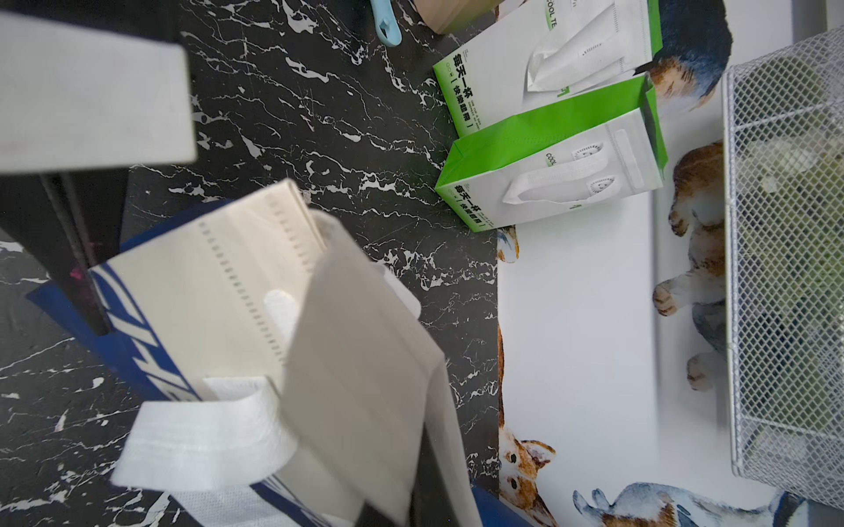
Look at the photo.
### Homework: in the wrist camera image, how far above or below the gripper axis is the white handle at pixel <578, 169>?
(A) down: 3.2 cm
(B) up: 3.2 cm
(B)

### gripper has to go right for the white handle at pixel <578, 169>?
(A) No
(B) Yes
(B)

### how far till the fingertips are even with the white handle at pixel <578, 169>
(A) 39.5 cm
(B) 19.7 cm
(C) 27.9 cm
(C)

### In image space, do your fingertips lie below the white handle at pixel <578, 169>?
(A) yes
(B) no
(A)

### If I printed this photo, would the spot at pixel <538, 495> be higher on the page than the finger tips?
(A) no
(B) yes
(A)

